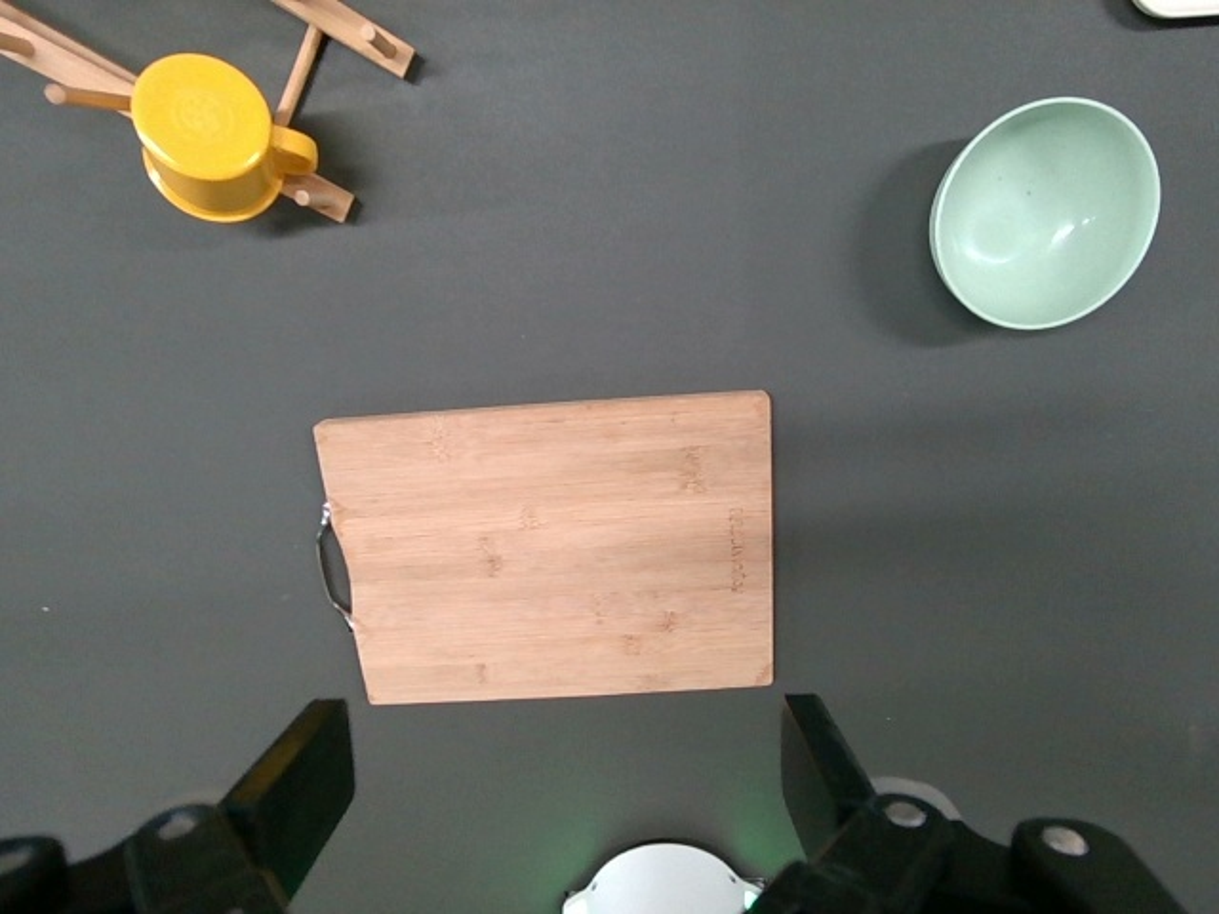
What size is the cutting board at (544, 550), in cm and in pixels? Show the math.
True span ≈ 32.3 cm
Opposite edges: (347, 563), (769, 537)
Span in the image = √((769 − 347)² + (563 − 537)²) = 423 px
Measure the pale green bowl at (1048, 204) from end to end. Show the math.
True span ≈ 13.0 cm
Opposite edges: (974, 139), (1121, 286)
Span in the image = √((1121 − 974)² + (286 − 139)²) = 208 px
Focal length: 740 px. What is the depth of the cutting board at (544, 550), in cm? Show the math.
Depth = focal length × true span / span in the image = 740 × 32.3 / 423 = 56.5 cm
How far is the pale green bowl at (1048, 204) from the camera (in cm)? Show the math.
Depth = focal length × true span / span in the image = 740 × 13.0 / 208 = 46.2 cm
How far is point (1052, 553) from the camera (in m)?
0.565
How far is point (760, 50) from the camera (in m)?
0.469
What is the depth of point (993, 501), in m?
0.553
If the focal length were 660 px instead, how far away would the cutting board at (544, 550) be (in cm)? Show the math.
Depth = focal length × true span / span in the image = 660 × 32.3 / 423 = 50.4 cm
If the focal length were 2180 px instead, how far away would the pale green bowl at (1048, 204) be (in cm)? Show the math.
Depth = focal length × true span / span in the image = 2180 × 13.0 / 208 = 136.2 cm
